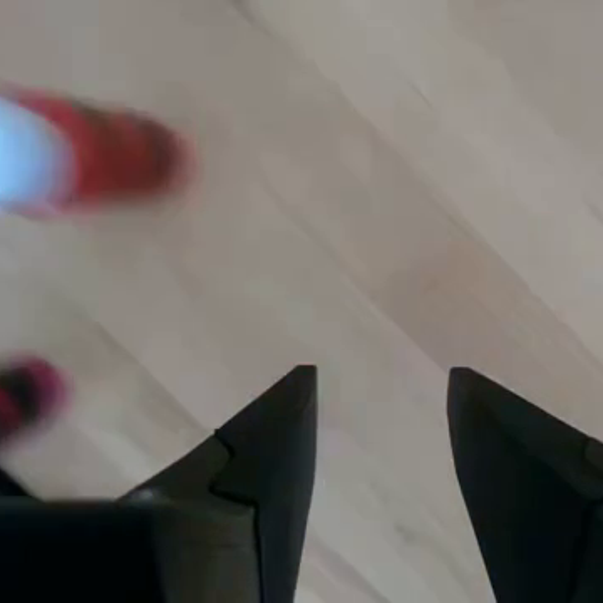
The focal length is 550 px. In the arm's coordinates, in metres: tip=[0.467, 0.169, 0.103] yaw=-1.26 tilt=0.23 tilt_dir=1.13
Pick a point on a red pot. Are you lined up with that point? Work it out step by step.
Red pot: at (22, 151)
Spot straight below the gripper: (410, 289)
Gap right in the image ≈ -0.089 m
Gap up in the image ≈ 0.047 m
Image right, in the arm's axes = (cos(yaw), sin(yaw)) = (cos(-1.26), sin(-1.26)) = (0.306, -0.952)
Image up, in the arm's axes = (-sin(yaw), cos(yaw)) = (0.952, 0.306)
Move = gap right · image right + gap up · image up = -0.089 · (0.306, -0.952) + 0.047 · (0.952, 0.306) = (0.018, 0.099) m
New position = tip + move = (0.467, 0.169) + (0.018, 0.099) = (0.485, 0.268) m
Length of the move = √(0.018² + 0.099²) = 0.101 m
Lined up (within 0.02 m)? 0.101 ≥ 0.02, so no
